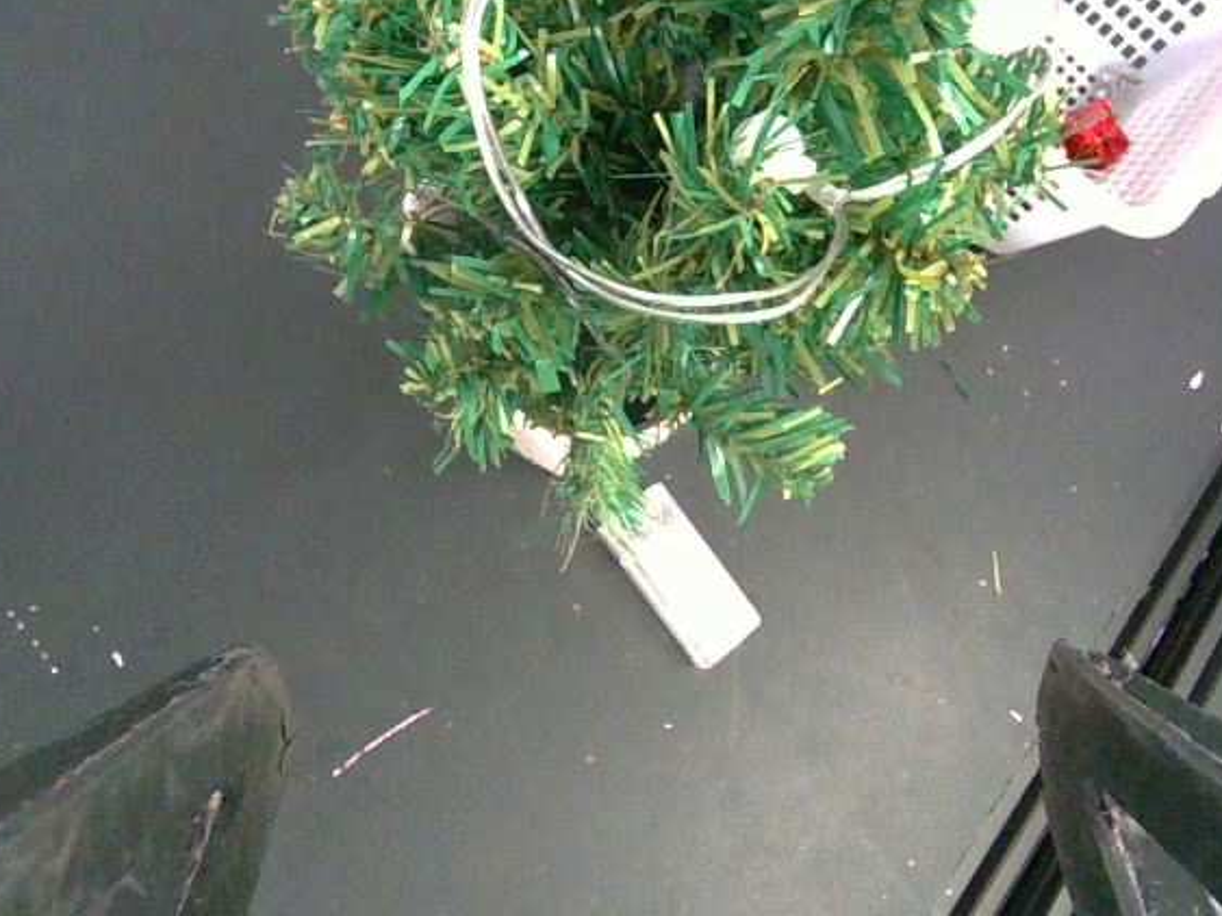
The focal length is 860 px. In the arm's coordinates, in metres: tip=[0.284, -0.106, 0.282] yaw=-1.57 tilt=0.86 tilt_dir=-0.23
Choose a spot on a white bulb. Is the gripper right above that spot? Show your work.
White bulb: pixel (1019, 5)
Spot straight below the gripper: (498, 731)
Error right in the image: about 0.059 m
Error up in the image: about 0.112 m
Image right, in the arm's axes = (cos(yaw), sin(yaw)) = (cos(-1.57), sin(-1.57)) = (0.001, -1.000)
Image up, in the arm's axes = (-sin(yaw), cos(yaw)) = (1.000, 0.001)
Move = error right * image right + error up * image up = 0.059 * (0.001, -1.000) + 0.112 * (1.000, 0.001) = (0.112, -0.059) m
New position = tip + move = (0.284, -0.106) + (0.112, -0.059) = (0.396, -0.165) m
Length of the move = sqrt(0.112^2 + (-0.059)^2) = 0.127 m
Lined up (within 0.02 m)? 0.127 >= 0.02, so no
